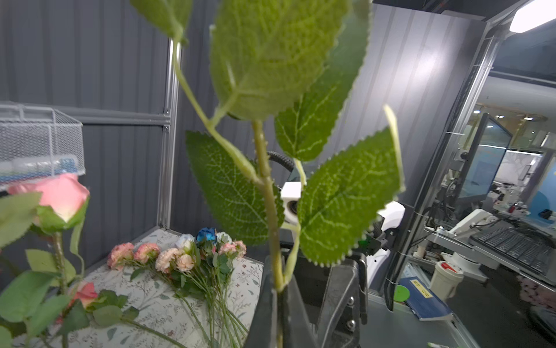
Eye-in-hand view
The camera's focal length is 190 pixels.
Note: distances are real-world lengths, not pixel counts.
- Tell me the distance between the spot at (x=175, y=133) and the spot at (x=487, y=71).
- Going straight from the spot at (x=175, y=133) to the spot at (x=487, y=71) covers 1092 millimetres.
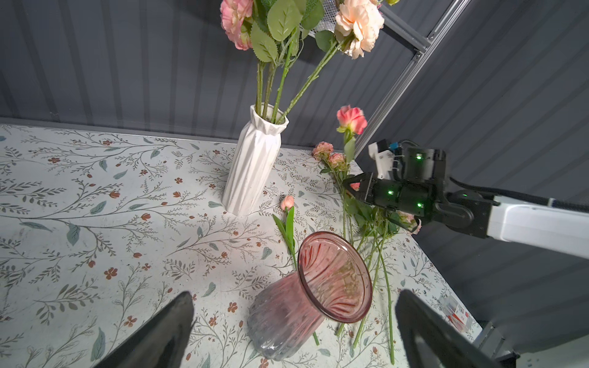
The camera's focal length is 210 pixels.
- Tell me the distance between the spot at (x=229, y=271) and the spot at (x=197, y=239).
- Going straight from the spot at (x=229, y=271) to the spot at (x=197, y=239) covers 89 millimetres.
